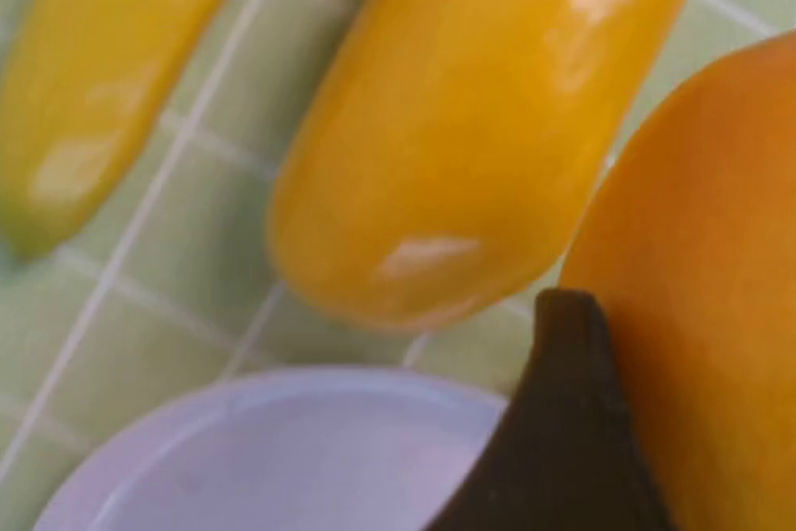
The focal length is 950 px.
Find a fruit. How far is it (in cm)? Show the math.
Pixel: (437, 177)
Endpoints: (348, 35), (602, 158)
Size in the image = √((602 - 348)² + (158 - 35)²) = 282 px
True size ≈ 6.5 cm
Depth = focal length × true size / size in the image = 950 × 6.5 / 282 = 21.9 cm
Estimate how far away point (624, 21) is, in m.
0.205
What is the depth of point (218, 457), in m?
0.271
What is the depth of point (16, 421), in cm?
27.7
